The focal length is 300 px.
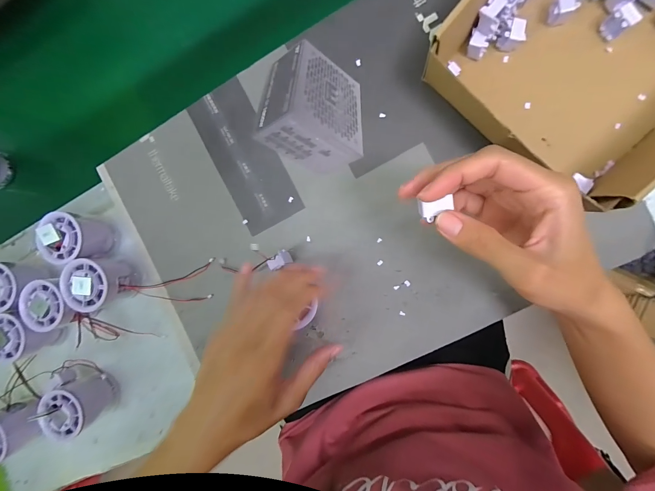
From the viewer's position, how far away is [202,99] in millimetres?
350

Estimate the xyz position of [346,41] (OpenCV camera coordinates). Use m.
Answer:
(0.020, -0.218, 0.326)

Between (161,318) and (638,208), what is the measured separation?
20.40 inches

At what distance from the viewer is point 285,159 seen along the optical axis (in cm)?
34.2

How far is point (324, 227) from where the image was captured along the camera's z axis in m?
0.34

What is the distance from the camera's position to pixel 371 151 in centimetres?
32.6

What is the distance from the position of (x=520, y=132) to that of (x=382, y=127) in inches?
5.26

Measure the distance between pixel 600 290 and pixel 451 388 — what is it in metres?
0.31

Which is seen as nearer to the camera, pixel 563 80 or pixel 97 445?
pixel 563 80

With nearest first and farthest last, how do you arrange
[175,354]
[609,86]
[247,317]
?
[247,317]
[609,86]
[175,354]

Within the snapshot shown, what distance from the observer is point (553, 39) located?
0.29m

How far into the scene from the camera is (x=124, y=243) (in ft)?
1.26

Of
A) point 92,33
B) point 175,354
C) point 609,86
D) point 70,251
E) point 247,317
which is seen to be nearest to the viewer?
point 247,317

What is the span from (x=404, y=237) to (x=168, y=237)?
27.8 centimetres

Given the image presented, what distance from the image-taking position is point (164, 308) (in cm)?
37.0

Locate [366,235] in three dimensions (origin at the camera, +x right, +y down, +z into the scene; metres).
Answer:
(0.042, -0.011, 0.330)

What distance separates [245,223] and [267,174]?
0.06 metres

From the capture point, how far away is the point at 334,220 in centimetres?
33.6

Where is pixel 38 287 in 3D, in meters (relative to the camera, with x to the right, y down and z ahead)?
(-0.328, 0.047, 0.345)

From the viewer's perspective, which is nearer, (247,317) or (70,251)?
(247,317)

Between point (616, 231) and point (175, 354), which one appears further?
point (175, 354)

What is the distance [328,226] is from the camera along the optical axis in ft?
1.11
